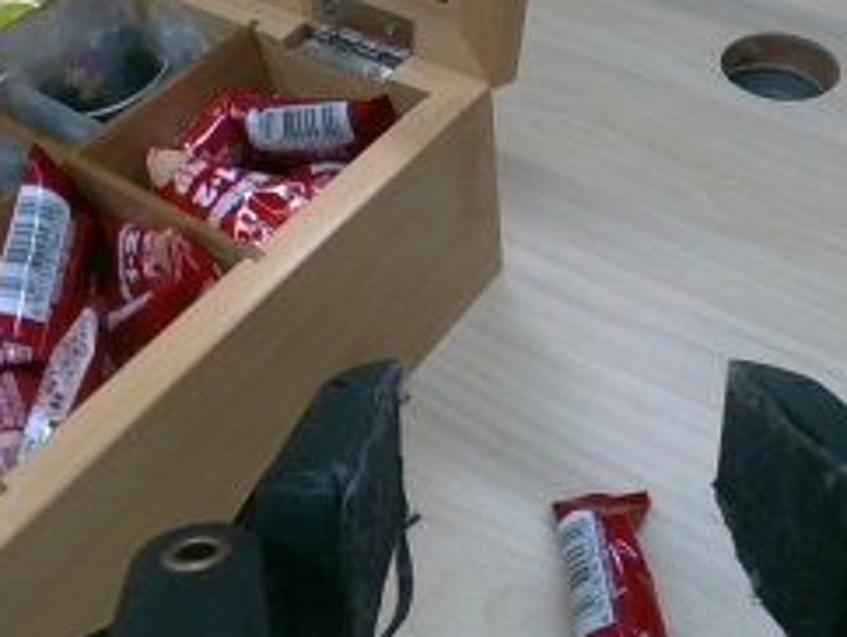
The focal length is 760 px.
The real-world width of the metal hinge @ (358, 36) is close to 0.8 inches.
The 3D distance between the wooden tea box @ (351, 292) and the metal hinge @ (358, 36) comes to 3.3 inches.
